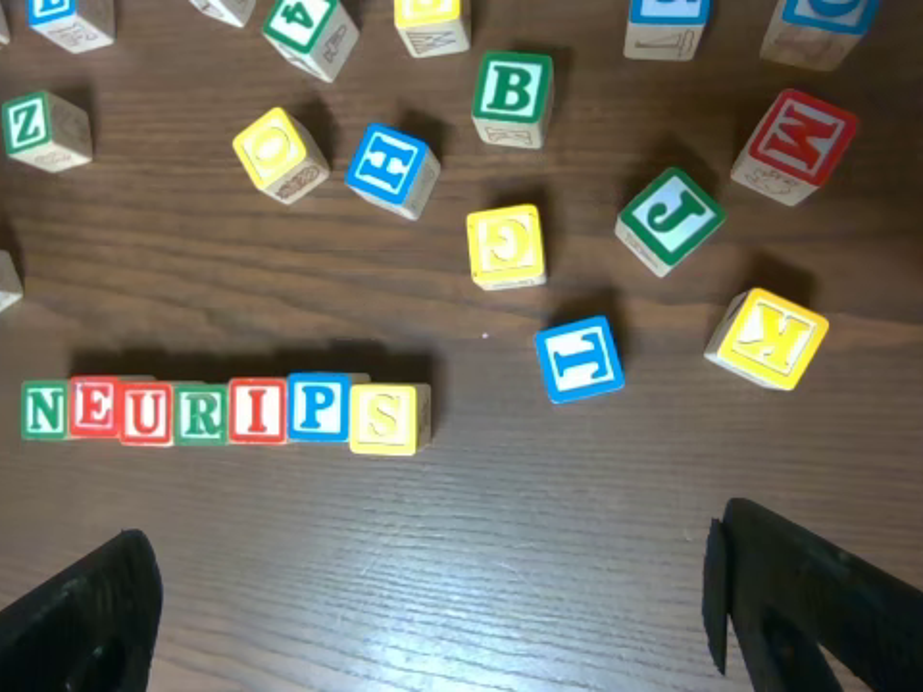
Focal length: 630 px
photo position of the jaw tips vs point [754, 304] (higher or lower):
Lower.
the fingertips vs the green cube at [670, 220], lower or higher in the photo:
Lower.
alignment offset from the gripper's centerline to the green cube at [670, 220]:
Right by 4 in; up by 1 in.
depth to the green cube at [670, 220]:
10 in.
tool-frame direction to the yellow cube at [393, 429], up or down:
Down.
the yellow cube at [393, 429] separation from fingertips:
7 in.
